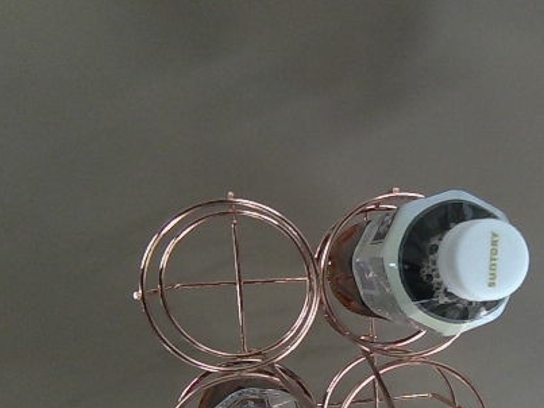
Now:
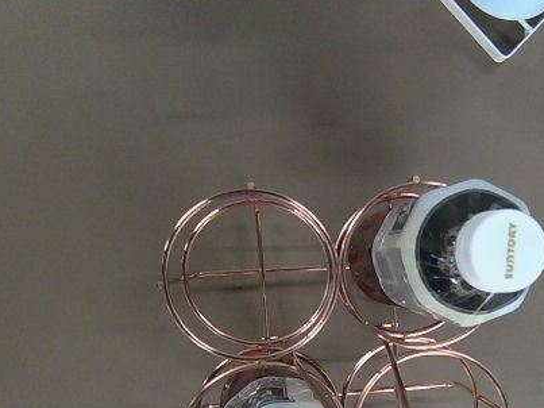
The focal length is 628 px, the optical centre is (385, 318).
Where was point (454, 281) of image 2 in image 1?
moved
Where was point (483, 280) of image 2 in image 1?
moved
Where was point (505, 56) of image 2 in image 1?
out of view
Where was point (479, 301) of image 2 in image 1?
moved
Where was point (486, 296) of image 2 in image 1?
moved
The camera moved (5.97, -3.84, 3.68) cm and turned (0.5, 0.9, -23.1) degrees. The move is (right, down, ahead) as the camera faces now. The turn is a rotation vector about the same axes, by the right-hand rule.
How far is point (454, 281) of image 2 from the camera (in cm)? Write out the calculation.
Same point in image 1: it moved, so can't triangulate
Estimated depth ≈ 27.1 cm
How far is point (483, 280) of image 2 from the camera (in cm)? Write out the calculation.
Same point in image 1: it moved, so can't triangulate
Estimated depth ≈ 25.3 cm
